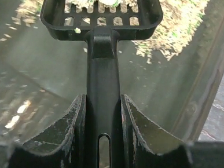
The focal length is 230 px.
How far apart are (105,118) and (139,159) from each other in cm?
5.7

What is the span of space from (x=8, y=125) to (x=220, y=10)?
311 millimetres

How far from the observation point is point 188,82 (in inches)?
11.31

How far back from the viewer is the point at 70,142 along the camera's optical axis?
0.263 ft

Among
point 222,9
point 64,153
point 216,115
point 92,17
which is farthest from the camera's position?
point 222,9

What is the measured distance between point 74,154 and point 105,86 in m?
0.062

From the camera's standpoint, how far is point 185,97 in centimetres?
28.0

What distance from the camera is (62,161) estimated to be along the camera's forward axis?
6.3 cm

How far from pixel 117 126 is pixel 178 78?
180mm

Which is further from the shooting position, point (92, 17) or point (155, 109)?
point (155, 109)

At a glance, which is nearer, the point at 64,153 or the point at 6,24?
the point at 64,153

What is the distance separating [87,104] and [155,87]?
0.514ft

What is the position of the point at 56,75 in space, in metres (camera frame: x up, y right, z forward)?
(0.010, -0.065, 0.262)

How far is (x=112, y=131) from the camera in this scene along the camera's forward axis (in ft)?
0.409

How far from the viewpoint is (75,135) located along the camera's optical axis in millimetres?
90

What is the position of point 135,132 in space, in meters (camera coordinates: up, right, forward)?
(-0.019, 0.009, 0.091)

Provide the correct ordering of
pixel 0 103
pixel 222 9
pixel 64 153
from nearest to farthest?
1. pixel 64 153
2. pixel 0 103
3. pixel 222 9

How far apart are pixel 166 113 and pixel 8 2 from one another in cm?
24.0

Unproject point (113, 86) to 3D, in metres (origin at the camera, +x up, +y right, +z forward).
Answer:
(-0.001, 0.001, 0.142)

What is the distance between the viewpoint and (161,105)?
0.272 m

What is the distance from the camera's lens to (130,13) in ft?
0.707

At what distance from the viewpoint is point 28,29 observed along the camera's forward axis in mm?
273

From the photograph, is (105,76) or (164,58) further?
(164,58)
